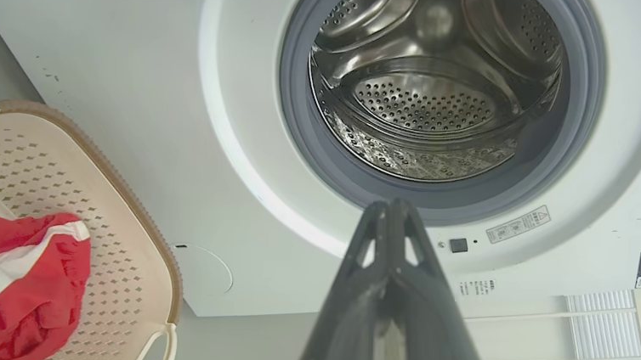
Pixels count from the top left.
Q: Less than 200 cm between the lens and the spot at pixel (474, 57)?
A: yes
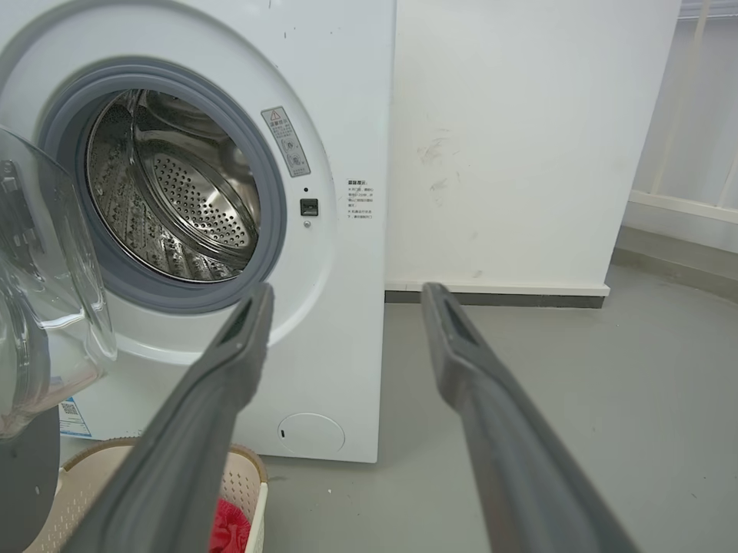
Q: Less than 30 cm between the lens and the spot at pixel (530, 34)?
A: no
